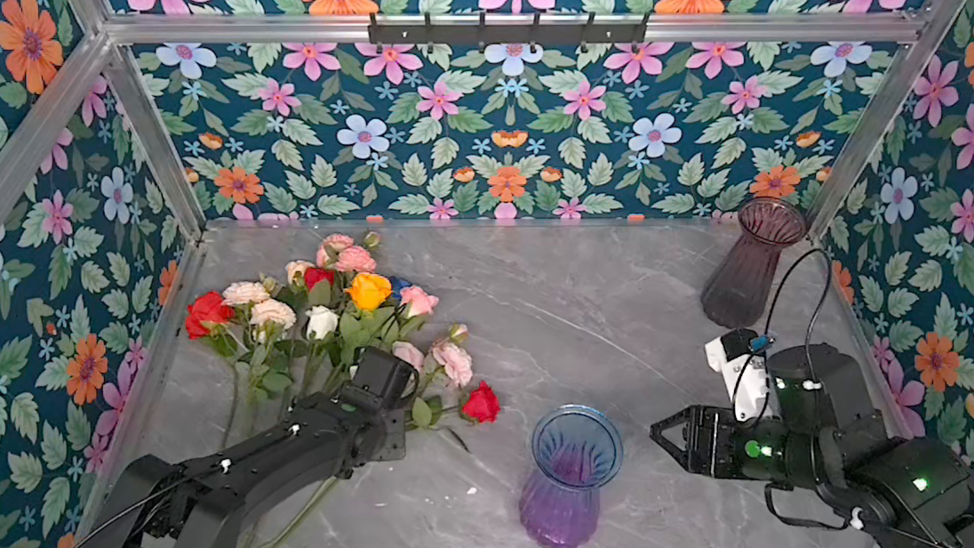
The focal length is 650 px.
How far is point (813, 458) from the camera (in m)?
0.550
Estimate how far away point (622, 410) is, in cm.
98.1
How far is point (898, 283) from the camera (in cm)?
103.9
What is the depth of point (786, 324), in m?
1.086
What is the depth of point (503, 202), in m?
1.228
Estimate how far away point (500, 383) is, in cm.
101.5
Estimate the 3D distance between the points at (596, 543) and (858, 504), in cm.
43.1
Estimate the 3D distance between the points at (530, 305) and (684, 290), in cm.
27.1
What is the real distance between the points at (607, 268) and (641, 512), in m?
0.434
